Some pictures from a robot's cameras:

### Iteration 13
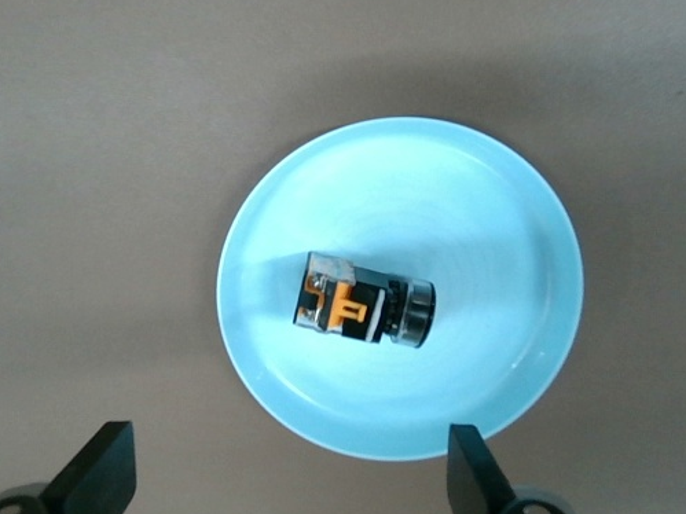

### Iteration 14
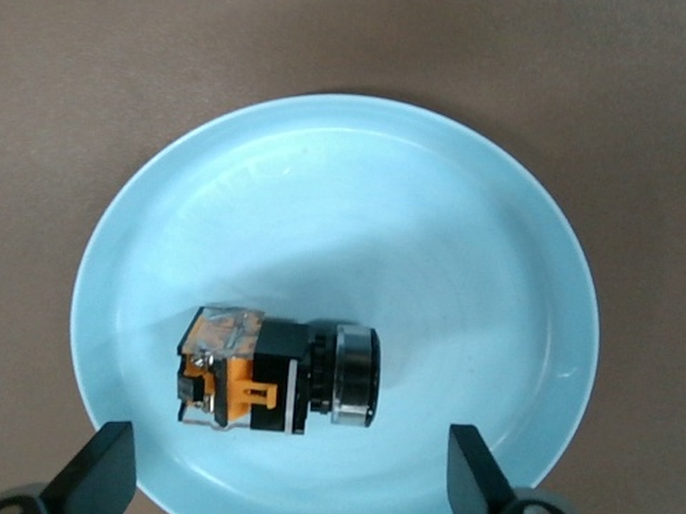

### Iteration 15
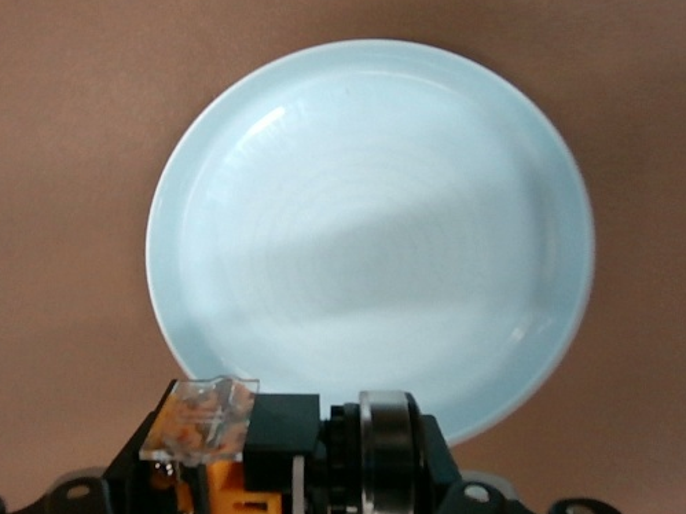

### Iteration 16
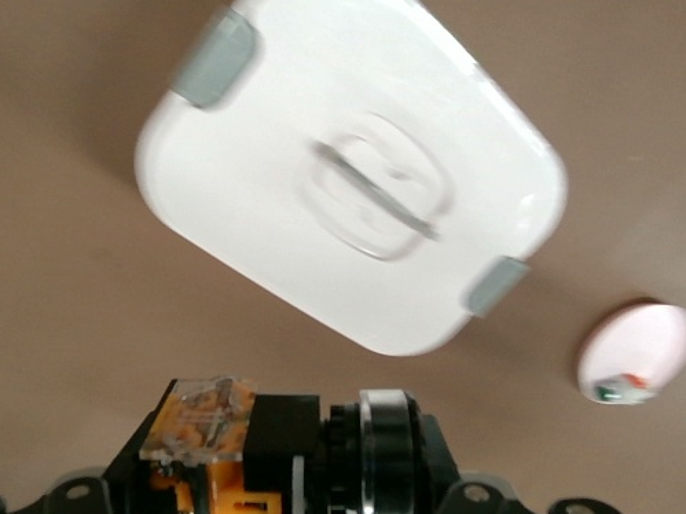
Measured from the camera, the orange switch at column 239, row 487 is 12 cm away.
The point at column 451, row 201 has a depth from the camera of 44 cm.
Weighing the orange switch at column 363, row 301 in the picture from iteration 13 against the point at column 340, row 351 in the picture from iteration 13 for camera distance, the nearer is the orange switch at column 363, row 301 in the picture from iteration 13.
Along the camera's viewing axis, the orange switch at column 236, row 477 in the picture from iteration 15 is 12 cm out.
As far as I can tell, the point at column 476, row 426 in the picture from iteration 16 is 81 cm from the camera.
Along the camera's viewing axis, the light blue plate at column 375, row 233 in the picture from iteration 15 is 23 cm out.
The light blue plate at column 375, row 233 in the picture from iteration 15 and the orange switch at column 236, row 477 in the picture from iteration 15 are 13 cm apart.
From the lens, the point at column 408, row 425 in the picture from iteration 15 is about 13 cm away.
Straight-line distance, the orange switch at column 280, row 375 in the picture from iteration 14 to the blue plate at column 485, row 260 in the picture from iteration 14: 8 cm.
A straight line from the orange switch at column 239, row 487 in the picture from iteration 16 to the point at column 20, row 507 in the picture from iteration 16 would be 72 cm long.
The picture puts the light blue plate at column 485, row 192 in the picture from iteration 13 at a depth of 27 cm.
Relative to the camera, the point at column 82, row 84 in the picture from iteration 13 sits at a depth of 26 cm.
